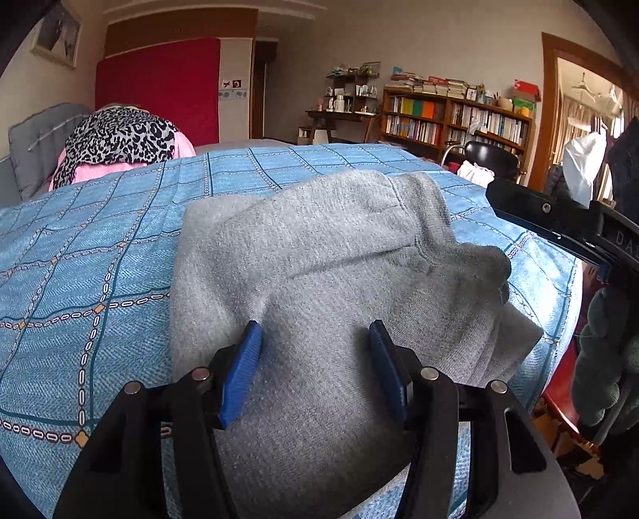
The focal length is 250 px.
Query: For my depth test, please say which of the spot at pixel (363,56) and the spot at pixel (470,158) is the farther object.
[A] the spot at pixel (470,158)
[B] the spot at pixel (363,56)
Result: B
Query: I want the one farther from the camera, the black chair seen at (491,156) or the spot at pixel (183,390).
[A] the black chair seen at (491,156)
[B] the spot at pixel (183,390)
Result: A
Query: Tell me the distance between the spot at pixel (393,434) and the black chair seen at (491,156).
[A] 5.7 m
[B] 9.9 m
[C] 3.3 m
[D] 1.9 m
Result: D
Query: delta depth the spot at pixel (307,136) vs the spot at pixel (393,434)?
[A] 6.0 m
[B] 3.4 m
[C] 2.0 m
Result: B
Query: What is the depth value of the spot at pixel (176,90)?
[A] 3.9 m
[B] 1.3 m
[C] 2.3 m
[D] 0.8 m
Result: C
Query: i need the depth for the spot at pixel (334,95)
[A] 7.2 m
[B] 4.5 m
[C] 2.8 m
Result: C
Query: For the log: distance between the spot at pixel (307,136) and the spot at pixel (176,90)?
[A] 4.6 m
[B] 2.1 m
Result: B
